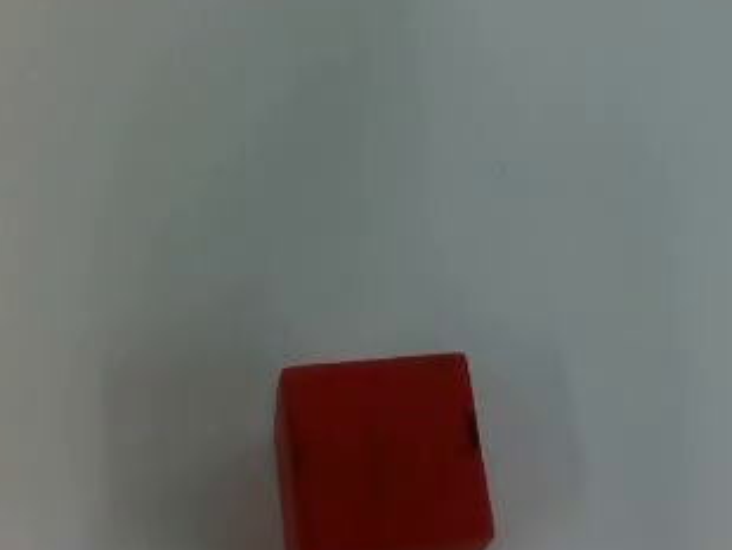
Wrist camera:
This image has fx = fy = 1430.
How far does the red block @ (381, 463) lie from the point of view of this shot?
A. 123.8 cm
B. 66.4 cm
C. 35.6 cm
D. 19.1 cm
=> C
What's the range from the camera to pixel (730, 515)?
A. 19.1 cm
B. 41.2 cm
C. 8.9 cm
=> B
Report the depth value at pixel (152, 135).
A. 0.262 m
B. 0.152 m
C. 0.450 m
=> C
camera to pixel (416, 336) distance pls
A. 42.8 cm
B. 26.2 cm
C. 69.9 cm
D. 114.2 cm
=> A
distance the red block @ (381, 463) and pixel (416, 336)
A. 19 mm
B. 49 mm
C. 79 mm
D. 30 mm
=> C
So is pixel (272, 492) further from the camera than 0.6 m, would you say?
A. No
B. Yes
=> A
